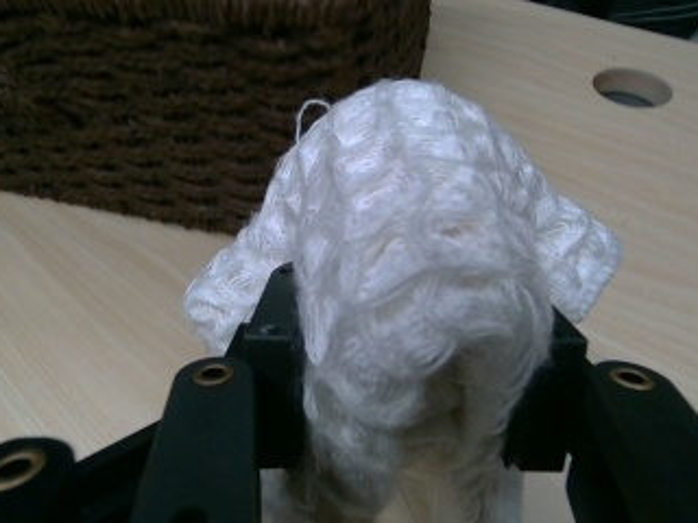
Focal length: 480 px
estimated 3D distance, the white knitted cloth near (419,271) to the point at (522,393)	2.7 centimeters
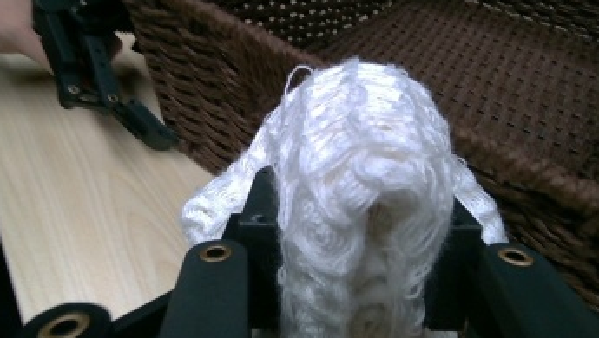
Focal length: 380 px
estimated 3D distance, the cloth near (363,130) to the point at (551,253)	9.0 centimeters
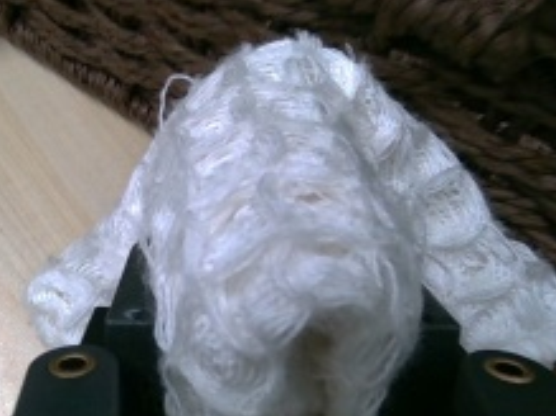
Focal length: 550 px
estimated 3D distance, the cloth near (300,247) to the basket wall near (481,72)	4.3 centimeters
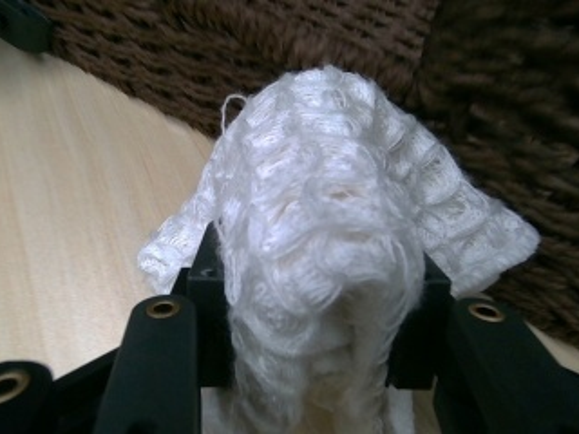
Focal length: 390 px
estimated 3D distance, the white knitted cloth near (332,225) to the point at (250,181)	2.0 centimeters
